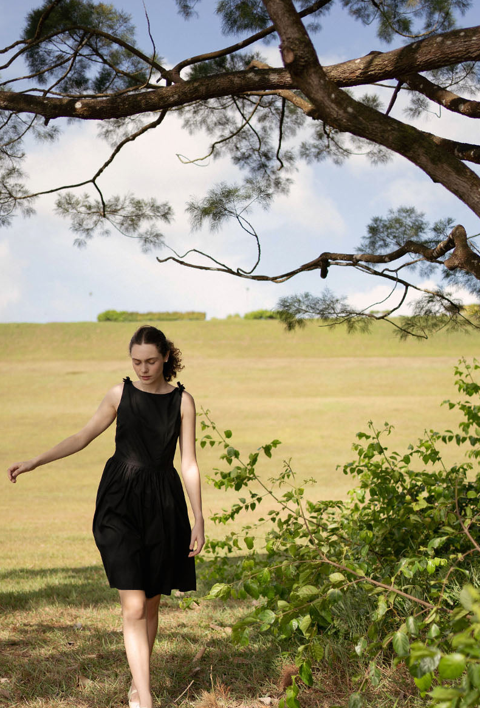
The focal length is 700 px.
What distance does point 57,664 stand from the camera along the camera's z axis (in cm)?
326

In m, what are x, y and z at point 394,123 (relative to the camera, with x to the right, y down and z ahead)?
(0.58, -0.86, 2.61)

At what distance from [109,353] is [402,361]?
1555cm

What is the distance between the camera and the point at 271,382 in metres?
26.9

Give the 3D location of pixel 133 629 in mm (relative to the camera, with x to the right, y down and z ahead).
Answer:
(-389, 1007, 2563)

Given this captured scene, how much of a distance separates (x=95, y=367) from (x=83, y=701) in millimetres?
29981

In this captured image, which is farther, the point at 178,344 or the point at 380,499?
the point at 178,344

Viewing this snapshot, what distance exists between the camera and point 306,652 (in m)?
2.83

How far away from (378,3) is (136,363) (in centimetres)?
382

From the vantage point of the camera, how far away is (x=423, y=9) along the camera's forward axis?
16.6 feet

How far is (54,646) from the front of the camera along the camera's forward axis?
357 cm

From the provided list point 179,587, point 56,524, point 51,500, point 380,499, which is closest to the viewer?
point 179,587

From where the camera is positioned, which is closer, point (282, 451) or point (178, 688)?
point (178, 688)

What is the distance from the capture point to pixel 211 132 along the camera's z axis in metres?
5.68

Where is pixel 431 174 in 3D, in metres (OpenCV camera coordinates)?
(0.72, -0.67, 2.61)

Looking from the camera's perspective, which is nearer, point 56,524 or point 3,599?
point 3,599

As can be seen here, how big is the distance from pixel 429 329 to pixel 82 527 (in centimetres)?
617

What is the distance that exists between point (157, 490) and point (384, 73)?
197cm

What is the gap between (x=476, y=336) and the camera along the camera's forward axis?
39949mm

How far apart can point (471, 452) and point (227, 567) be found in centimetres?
242

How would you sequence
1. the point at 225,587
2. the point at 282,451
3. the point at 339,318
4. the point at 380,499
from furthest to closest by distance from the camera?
1. the point at 282,451
2. the point at 339,318
3. the point at 380,499
4. the point at 225,587

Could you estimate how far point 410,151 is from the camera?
2617 mm

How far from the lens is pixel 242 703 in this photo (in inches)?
108
